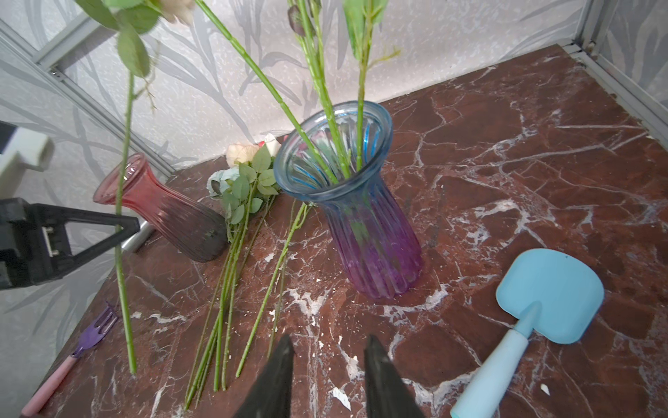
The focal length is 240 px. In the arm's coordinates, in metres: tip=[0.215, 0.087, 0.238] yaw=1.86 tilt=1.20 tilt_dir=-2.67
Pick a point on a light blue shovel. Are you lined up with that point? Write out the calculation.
Light blue shovel: at (550, 291)
Where the gripper would land, going straight down: (409, 390)
Gap right in the image ≈ 0.164 m
Gap up in the image ≈ 0.073 m
Image right, in the arm's axes = (cos(yaw), sin(yaw)) = (cos(1.86), sin(1.86)) = (-0.285, 0.958)
Image up, in the arm's axes = (-sin(yaw), cos(yaw)) = (-0.958, -0.285)
Move = gap right × image right + gap up × image up = 0.164 × (-0.285, 0.958) + 0.073 × (-0.958, -0.285) = (-0.117, 0.136) m
Target = tip + move = (0.215, 0.087) + (-0.117, 0.136) = (0.098, 0.223) m
Length of the move = √((-0.117)² + 0.136²) = 0.179 m
Lined up (within 0.02 m)? 0.179 ≥ 0.02, so no
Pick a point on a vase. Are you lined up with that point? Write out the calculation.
Vase: at (374, 238)
Where the gripper would land, going straight down: (409, 390)
Gap right in the image ≈ 0.010 m, ignoring height (the point only appears left of the landing spot because of the viewpoint)
Gap up in the image ≈ 0.106 m
Image right, in the arm's axes = (cos(yaw), sin(yaw)) = (cos(1.86), sin(1.86)) = (-0.285, 0.958)
Image up, in the arm's axes = (-sin(yaw), cos(yaw)) = (-0.958, -0.285)
Move = gap right × image right + gap up × image up = 0.010 × (-0.285, 0.958) + 0.106 × (-0.958, -0.285) = (-0.104, -0.021) m
Target = tip + move = (0.215, 0.087) + (-0.104, -0.021) = (0.111, 0.066) m
Length of the move = √((-0.104)² + (-0.021)²) = 0.106 m
Lined up (within 0.02 m)? 0.106 ≥ 0.02, so no
